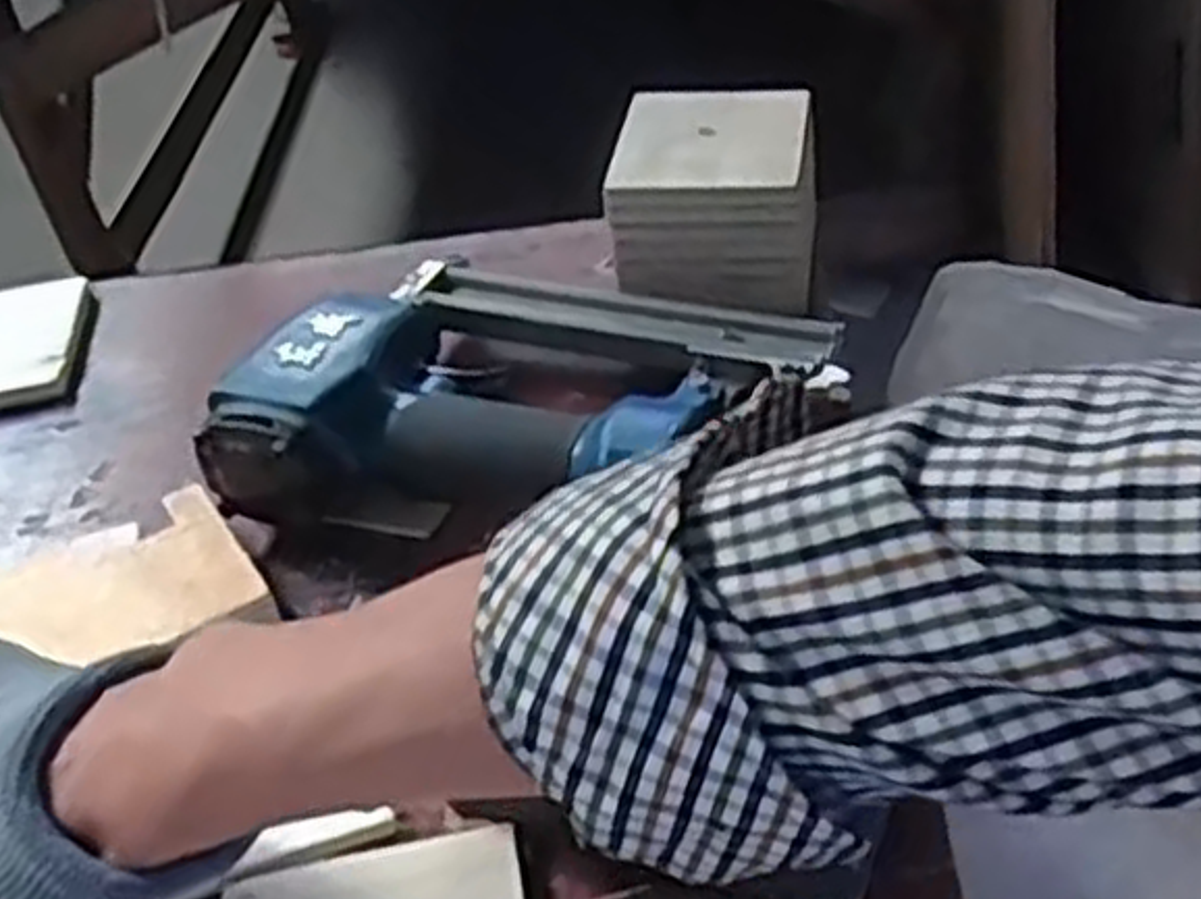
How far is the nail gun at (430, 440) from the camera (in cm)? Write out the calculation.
Edges: (205, 404), (834, 356)
True span ≈ 26.2 cm
Span in pixels = sqrt((834 - 205)^2 + (404 - 356)^2) = 631 px
Focal length ≈ 1380 px
Distance from the camera = focal length * true span / span in pixels = 1380 * 26.2 / 631 = 57.3 cm
